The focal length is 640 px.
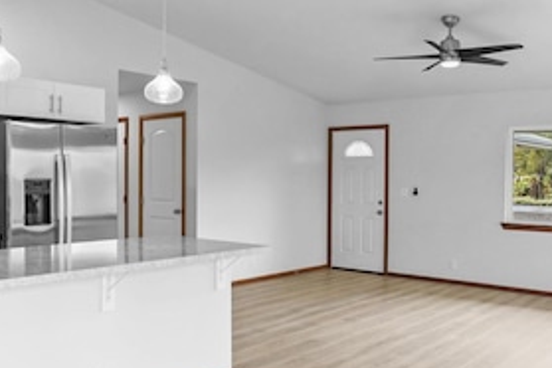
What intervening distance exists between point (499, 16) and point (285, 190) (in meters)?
3.94

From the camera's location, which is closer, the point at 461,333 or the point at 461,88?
the point at 461,333

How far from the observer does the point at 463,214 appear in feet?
24.8

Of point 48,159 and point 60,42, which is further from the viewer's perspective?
point 60,42

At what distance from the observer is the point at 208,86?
7.45m

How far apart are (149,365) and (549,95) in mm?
5196

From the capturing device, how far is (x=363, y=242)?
339 inches

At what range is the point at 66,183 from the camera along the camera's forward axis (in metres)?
5.28

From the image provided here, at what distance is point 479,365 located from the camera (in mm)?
4453

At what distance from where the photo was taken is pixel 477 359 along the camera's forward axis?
4.60 metres

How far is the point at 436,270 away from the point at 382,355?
3328mm

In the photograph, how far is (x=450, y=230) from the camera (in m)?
7.68

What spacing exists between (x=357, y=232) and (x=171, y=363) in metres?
5.08

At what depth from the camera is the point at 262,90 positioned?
26.4 feet

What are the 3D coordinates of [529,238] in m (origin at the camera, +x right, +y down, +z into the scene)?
(2.86, 0.61, 6.96)

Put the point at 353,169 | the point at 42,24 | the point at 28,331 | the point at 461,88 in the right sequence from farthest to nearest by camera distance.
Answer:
the point at 353,169 > the point at 461,88 > the point at 42,24 > the point at 28,331

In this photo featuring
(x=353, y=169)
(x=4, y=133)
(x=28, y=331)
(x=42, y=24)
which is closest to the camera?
(x=28, y=331)

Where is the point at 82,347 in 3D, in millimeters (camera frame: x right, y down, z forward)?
(-1009, 863, 3510)

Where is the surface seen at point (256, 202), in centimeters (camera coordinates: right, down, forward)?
(-22, 23, 799)

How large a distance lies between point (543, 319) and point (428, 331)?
1215 millimetres

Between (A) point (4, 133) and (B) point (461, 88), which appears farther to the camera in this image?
(B) point (461, 88)

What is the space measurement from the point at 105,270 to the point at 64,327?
1.29 feet

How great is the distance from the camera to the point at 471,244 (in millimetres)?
7463
